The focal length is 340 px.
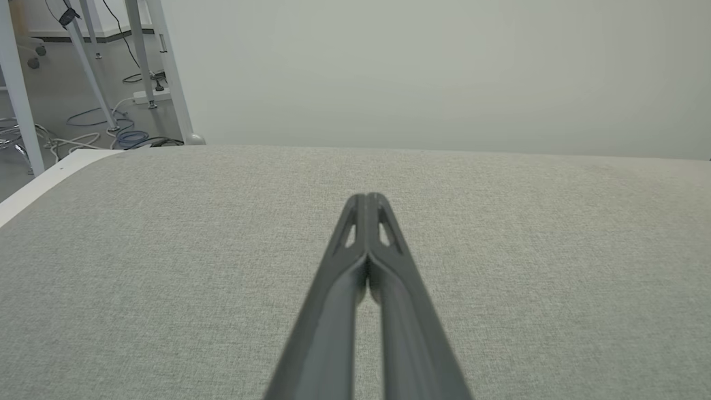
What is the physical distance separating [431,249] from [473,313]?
0.067 meters

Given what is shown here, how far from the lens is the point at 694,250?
1.016 feet

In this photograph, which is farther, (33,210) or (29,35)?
(29,35)

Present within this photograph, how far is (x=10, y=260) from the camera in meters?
0.290

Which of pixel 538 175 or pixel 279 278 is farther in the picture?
pixel 538 175

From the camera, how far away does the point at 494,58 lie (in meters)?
0.593

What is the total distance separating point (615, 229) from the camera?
12.90 inches

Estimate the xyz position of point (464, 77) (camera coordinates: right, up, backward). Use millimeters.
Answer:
(208, 235, -619)

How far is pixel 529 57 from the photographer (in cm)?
58.6

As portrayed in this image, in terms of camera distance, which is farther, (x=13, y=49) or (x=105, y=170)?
(x=13, y=49)

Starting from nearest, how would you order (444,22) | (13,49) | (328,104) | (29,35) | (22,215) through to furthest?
(22,215) < (444,22) < (328,104) < (13,49) < (29,35)

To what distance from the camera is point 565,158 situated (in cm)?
48.5

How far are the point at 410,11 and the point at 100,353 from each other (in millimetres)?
609

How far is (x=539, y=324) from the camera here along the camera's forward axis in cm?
24.3

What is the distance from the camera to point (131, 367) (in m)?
0.216

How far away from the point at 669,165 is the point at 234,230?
2.001 feet

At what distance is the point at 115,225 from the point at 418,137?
1.828 feet

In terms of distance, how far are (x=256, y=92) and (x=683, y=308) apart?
2.285 feet

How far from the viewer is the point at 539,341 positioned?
234 mm

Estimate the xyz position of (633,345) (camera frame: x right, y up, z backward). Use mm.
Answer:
(197, -104, -232)

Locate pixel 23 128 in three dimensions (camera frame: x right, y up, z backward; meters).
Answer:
(-0.927, 0.198, -0.876)

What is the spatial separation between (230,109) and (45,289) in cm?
51.5

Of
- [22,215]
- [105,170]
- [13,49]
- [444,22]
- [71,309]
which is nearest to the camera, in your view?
[71,309]
